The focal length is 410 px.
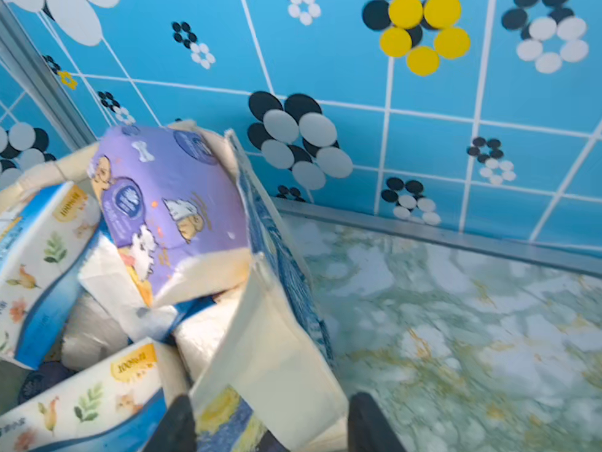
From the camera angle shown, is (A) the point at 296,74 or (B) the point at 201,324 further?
(A) the point at 296,74

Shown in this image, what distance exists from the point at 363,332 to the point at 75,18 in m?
0.572

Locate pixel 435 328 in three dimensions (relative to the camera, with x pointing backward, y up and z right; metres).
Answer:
(-0.517, -0.108, 0.154)

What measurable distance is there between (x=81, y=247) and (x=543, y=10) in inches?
17.68

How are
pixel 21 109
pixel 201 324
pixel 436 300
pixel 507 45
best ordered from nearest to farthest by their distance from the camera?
pixel 201 324, pixel 507 45, pixel 436 300, pixel 21 109

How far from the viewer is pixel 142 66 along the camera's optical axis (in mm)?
580

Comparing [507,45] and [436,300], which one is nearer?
[507,45]

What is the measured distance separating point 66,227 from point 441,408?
408 millimetres

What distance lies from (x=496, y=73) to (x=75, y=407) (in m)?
0.461

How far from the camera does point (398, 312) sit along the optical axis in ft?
1.748

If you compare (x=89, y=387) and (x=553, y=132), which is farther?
(x=553, y=132)

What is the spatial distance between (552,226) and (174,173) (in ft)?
1.556

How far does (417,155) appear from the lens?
538 millimetres

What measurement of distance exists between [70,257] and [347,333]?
329 millimetres

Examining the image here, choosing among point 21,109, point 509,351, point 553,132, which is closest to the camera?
point 553,132

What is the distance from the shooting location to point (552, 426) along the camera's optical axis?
1.468 feet

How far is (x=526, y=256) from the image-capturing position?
0.553 m

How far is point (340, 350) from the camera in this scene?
20.37 inches

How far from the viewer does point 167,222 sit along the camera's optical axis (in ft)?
0.935

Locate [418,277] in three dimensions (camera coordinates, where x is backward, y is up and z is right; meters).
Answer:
(-0.555, -0.058, 0.147)

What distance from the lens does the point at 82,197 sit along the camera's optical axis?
349 mm

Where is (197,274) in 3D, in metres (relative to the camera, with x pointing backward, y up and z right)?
(-0.288, -0.031, -0.073)

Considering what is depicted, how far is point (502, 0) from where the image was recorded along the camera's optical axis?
1.219 feet
